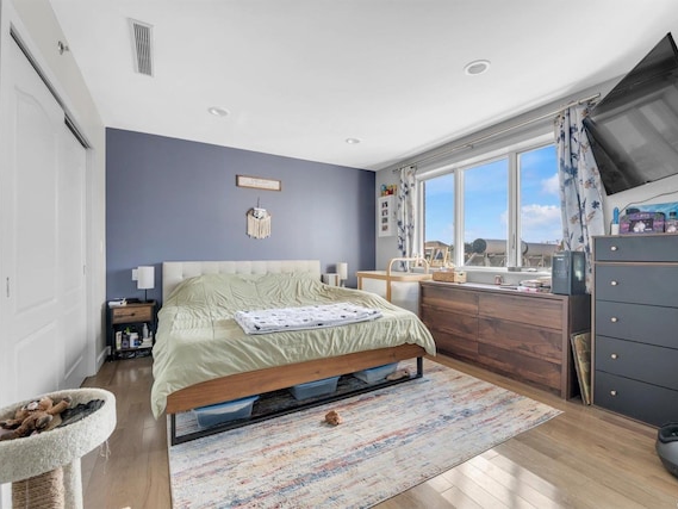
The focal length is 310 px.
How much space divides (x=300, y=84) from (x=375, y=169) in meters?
2.87

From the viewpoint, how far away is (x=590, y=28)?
6.39 ft

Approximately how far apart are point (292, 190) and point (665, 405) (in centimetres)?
423

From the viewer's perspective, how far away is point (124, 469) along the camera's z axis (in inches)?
66.6

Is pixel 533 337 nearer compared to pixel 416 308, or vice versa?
pixel 533 337

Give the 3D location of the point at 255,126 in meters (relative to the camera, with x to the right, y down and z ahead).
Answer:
(-0.91, -1.40, 3.46)

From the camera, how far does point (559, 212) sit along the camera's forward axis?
3042 mm

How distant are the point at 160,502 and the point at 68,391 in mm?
711

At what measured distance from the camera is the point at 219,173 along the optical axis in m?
4.10

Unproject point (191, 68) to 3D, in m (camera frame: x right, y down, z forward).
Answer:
(-1.11, -1.40, 2.37)

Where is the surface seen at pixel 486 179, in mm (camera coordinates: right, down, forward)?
(1759, -893, 3747)

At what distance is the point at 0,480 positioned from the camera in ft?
2.76

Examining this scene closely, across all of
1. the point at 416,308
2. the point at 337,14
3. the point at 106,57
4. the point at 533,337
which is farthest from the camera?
the point at 416,308

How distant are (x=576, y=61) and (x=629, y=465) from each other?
262 centimetres

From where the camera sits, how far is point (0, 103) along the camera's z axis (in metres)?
1.18

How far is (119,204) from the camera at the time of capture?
359cm

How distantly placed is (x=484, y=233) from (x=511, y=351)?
1457 mm

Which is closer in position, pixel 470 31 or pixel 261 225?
pixel 470 31

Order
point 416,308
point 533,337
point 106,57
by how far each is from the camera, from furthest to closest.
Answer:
point 416,308
point 533,337
point 106,57

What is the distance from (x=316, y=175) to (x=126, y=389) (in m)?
3.49

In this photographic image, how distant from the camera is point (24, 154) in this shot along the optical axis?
161cm

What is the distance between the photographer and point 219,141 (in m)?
3.93
